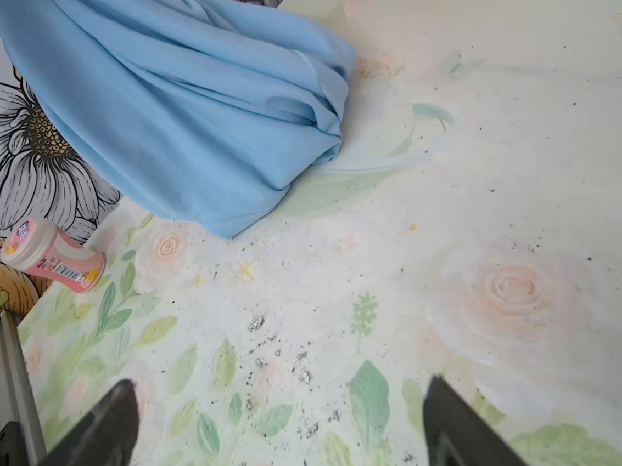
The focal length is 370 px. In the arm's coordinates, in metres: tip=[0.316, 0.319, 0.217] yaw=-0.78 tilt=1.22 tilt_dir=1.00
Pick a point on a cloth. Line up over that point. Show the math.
Cloth: at (188, 86)
Going straight down, the gripper lands at: (436, 465)
Error right in the image: about -0.130 m
Error up in the image: about 0.279 m
Image right, in the arm's axes = (cos(yaw), sin(yaw)) = (cos(-0.78), sin(-0.78)) = (0.711, -0.703)
Image up, in the arm's axes = (-sin(yaw), cos(yaw)) = (0.703, 0.711)
Move = error right * image right + error up * image up = -0.130 * (0.711, -0.703) + 0.279 * (0.703, 0.711) = (0.104, 0.290) m
New position = tip + move = (0.316, 0.319) + (0.104, 0.290) = (0.420, 0.609) m
Length of the move = sqrt(0.104^2 + 0.290^2) = 0.308 m
Lined up to begin with (within 0.02 m)? 0.308 >= 0.02, so no
